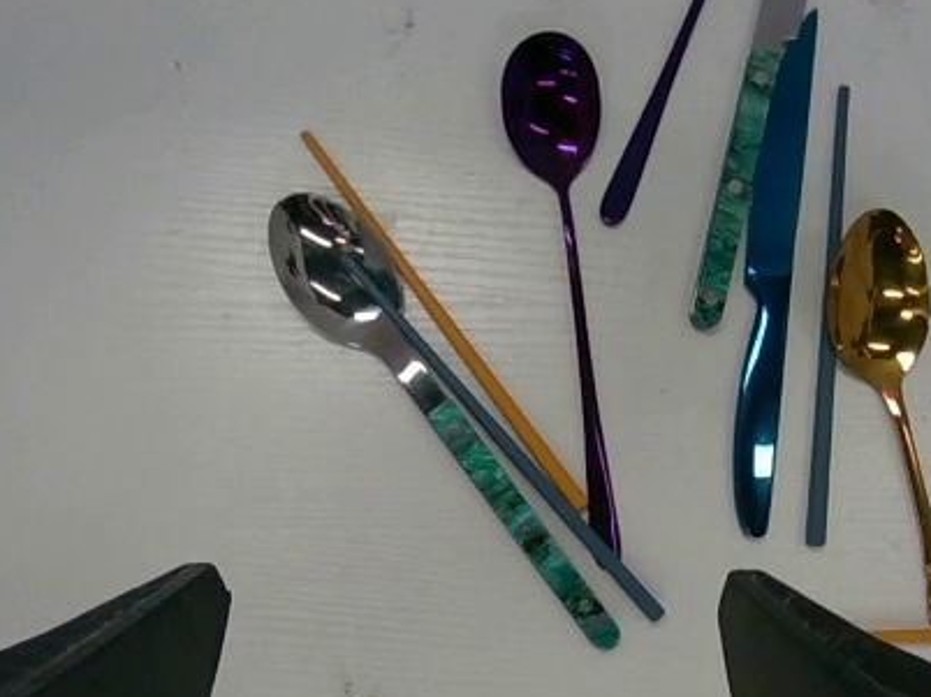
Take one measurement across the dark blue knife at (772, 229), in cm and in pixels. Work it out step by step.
Physical span ≈ 19.8 cm
Edge pixels: (745, 530), (790, 42)
Span in pixels = √((790 - 745)² + (530 - 42)²) = 490 px
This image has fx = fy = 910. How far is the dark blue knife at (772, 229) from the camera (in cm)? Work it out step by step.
Depth = focal length × physical span / span in pixels = 910 × 19.8 / 490 = 36.8 cm
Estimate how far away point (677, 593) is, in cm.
35.6
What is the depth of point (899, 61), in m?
0.365
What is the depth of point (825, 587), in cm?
35.7
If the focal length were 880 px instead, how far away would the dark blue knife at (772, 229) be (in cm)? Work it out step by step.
Depth = focal length × physical span / span in pixels = 880 × 19.8 / 490 = 35.6 cm
